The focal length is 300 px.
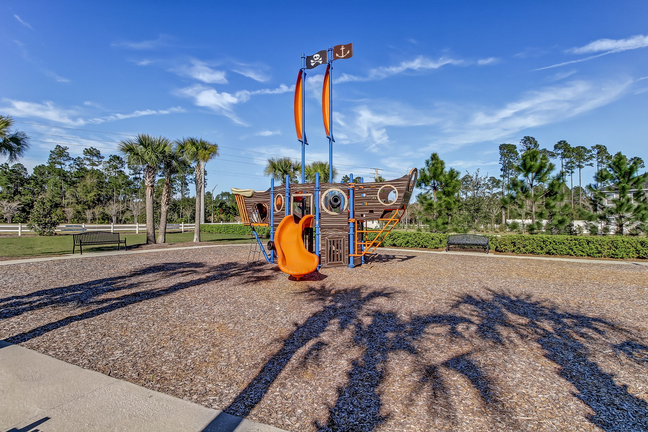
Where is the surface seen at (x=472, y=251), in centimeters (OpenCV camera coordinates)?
(820, 194, 1683)

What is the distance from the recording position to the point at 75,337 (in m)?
4.72

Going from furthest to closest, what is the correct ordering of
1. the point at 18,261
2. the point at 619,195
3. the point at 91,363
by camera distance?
the point at 619,195
the point at 18,261
the point at 91,363

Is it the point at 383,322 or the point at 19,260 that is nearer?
the point at 383,322

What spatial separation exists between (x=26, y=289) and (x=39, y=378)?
19.3 ft

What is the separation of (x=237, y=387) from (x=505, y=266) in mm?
11947

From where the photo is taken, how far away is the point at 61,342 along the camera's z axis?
4.50 m

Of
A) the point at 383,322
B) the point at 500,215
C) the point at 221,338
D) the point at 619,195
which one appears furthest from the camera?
the point at 500,215

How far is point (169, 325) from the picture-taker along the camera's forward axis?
17.4ft

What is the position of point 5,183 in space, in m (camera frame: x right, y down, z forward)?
(-51.17, -5.24, 49.03)

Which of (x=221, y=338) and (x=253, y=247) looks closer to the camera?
(x=221, y=338)

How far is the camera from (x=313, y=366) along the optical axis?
384cm

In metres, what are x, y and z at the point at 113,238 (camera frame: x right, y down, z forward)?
(-10.93, 1.18, 15.84)

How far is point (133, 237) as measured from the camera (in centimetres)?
2591

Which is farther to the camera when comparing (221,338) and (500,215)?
(500,215)

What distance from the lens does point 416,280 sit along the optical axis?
9.31m

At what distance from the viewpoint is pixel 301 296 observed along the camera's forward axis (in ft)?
24.5

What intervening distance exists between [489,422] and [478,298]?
5.04 m

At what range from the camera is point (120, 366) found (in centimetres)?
378

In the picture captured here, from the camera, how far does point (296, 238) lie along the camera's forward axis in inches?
366

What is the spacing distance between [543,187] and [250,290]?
1742 centimetres

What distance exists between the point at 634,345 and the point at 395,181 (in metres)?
7.34

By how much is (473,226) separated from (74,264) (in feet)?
117
